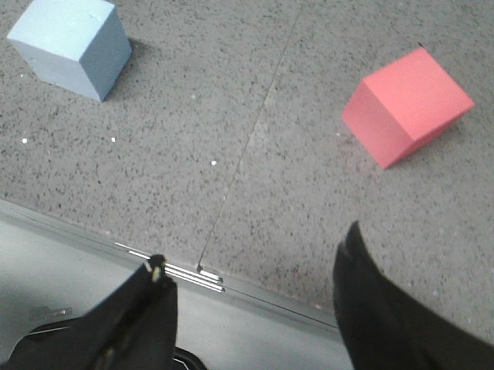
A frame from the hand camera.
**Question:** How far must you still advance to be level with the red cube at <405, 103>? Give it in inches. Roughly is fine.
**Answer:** 7 inches

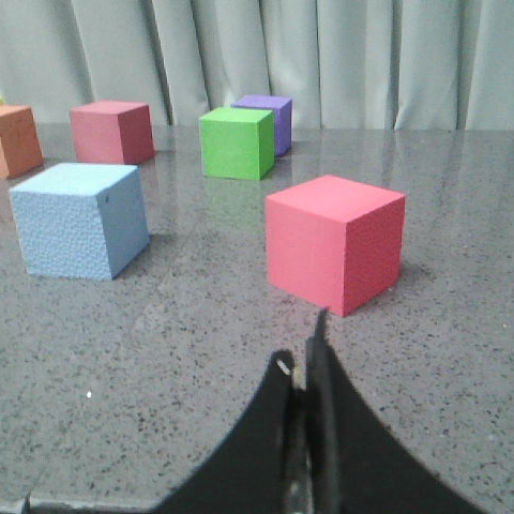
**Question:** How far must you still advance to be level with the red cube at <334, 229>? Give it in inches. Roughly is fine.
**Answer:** 7 inches

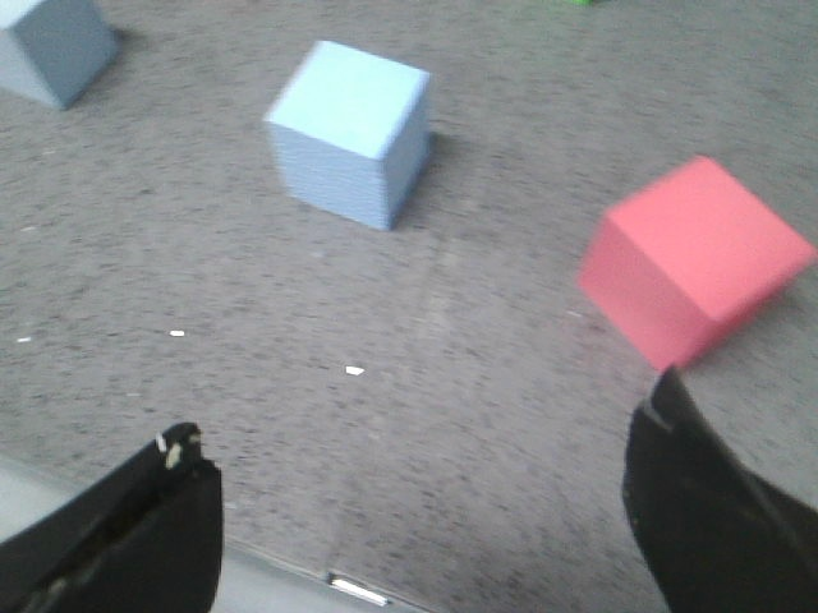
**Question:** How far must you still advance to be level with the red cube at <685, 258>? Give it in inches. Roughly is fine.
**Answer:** 6 inches

